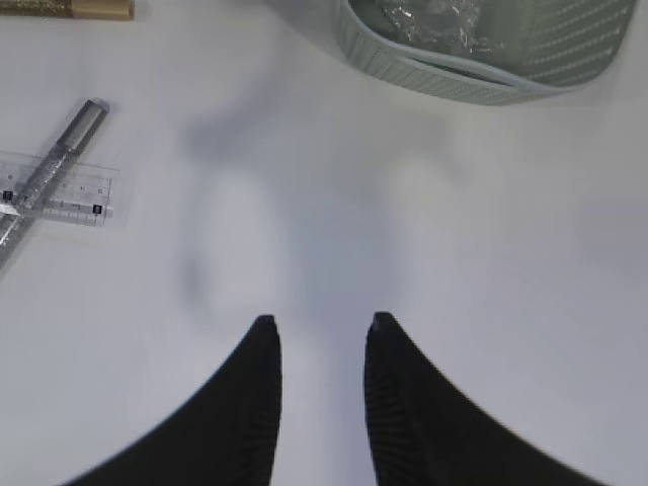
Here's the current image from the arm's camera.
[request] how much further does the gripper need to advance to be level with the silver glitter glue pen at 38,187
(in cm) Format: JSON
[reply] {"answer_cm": 18.0}
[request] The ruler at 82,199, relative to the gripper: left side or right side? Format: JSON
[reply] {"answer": "left"}
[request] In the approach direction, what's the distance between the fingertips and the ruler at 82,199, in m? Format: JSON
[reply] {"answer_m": 0.185}
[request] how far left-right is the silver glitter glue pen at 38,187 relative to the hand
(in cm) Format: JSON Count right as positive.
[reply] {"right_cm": -16.2}
